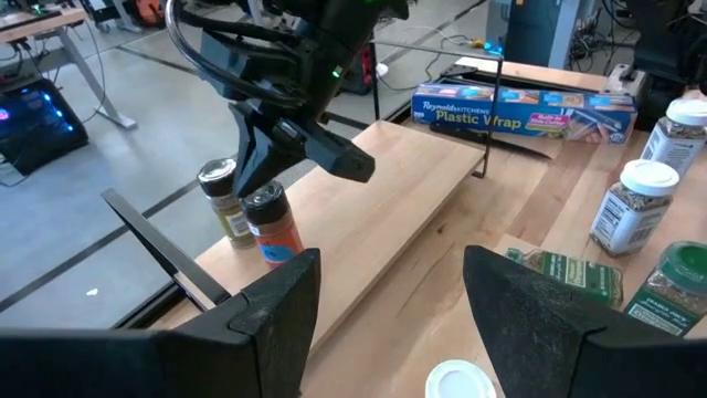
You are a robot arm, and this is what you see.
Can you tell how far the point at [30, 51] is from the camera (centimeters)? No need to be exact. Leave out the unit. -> 220
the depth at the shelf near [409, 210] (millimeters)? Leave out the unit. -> 450
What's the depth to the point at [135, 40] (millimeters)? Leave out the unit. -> 4441
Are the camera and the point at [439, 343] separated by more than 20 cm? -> yes
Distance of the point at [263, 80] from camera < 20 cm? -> no
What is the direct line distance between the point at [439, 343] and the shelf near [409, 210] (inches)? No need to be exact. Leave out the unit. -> 6
